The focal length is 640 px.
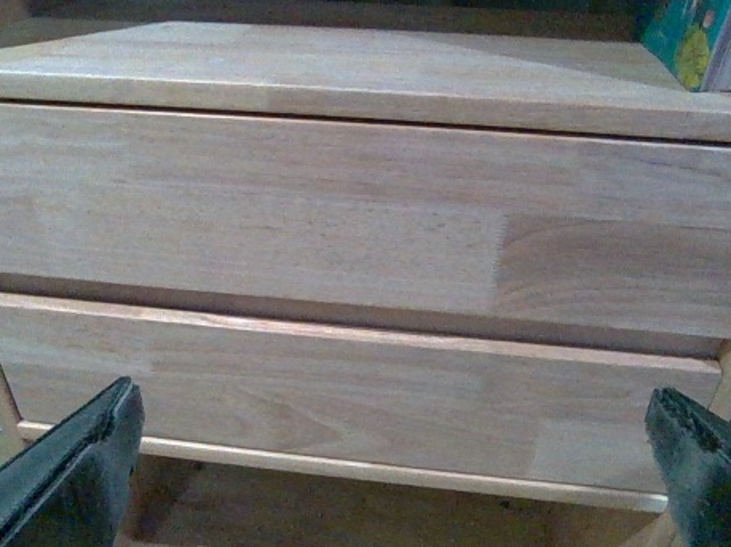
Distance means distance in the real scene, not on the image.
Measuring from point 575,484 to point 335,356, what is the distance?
0.22 meters

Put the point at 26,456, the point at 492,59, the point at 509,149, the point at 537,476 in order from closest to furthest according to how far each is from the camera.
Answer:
the point at 26,456 → the point at 509,149 → the point at 492,59 → the point at 537,476

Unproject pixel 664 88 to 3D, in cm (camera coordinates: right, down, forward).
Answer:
(18.1, -11.2, 39.2)

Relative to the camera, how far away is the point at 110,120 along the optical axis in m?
0.38

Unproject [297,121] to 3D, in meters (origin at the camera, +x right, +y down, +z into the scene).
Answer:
(-0.040, -0.090, 0.375)

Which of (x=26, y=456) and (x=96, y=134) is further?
(x=96, y=134)

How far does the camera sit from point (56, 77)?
0.38 meters

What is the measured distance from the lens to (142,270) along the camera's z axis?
1.449 feet

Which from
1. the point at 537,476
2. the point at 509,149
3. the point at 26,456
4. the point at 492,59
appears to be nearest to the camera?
the point at 26,456

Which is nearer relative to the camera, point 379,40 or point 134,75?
point 134,75

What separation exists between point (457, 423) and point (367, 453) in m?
0.08

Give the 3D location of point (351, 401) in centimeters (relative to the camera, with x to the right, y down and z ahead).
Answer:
(-1.1, 9.8, 48.8)

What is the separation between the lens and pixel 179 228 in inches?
16.56

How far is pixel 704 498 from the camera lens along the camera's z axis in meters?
0.09

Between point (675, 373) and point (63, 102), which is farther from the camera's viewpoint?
point (675, 373)

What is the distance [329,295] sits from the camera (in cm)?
43.9

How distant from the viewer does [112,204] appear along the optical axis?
0.41 metres

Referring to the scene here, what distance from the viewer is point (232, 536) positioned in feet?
2.76

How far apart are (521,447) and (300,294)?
21.2cm

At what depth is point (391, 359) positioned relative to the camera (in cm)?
46.3

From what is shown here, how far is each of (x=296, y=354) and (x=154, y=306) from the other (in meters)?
0.11

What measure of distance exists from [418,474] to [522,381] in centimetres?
12.5

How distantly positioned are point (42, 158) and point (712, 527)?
420mm
